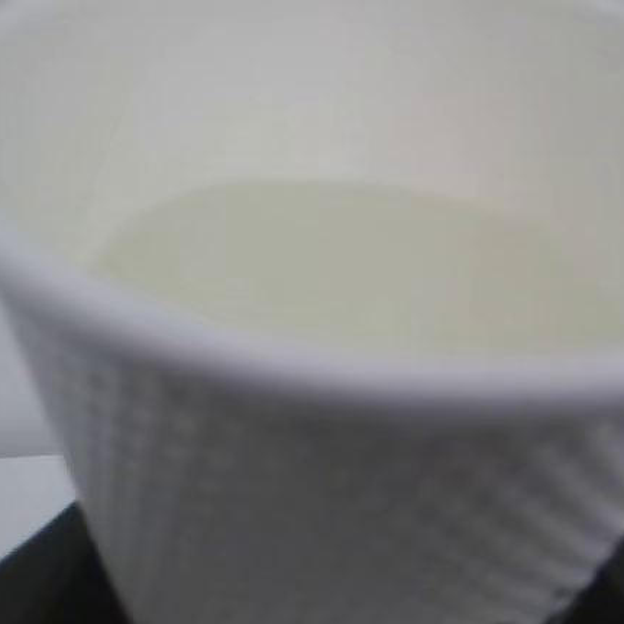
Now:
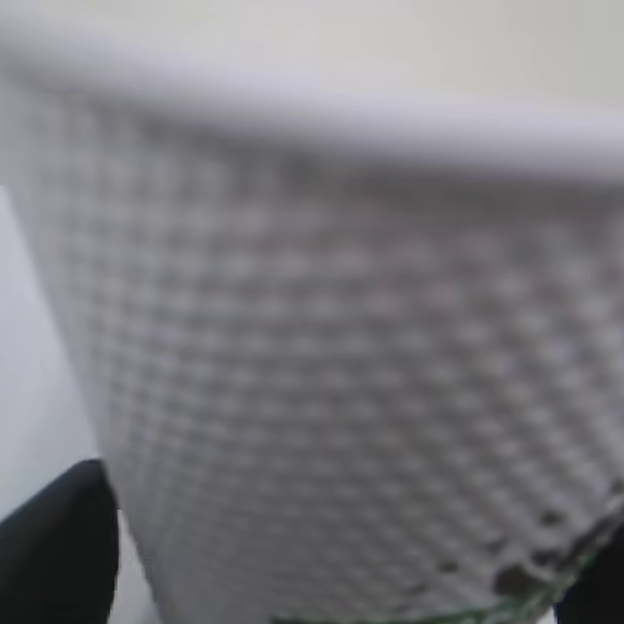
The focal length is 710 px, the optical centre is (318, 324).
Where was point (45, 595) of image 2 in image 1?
on the gripper
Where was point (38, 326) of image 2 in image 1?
hidden
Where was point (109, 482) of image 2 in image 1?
on the gripper
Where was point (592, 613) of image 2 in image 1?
on the gripper
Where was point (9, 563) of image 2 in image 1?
on the gripper
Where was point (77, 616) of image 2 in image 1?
on the gripper
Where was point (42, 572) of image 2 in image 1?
on the gripper
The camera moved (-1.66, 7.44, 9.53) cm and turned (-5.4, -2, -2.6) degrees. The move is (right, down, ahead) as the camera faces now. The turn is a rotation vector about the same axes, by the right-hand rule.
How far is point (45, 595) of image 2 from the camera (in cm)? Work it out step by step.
Same point in image 1: it moves with the camera, so can't triangulate
Estimated depth ≈ 9.2 cm
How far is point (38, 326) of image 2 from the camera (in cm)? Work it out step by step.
Same point in image 1: hidden, so can't triangulate
Estimated depth ≈ 19.2 cm
